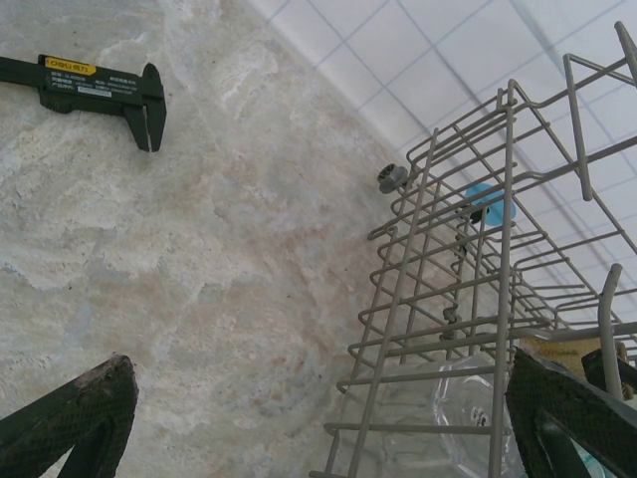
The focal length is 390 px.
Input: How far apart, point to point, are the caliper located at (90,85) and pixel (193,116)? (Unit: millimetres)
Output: 82mm
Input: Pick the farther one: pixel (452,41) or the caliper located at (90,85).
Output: pixel (452,41)
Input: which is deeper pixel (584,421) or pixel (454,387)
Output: pixel (454,387)
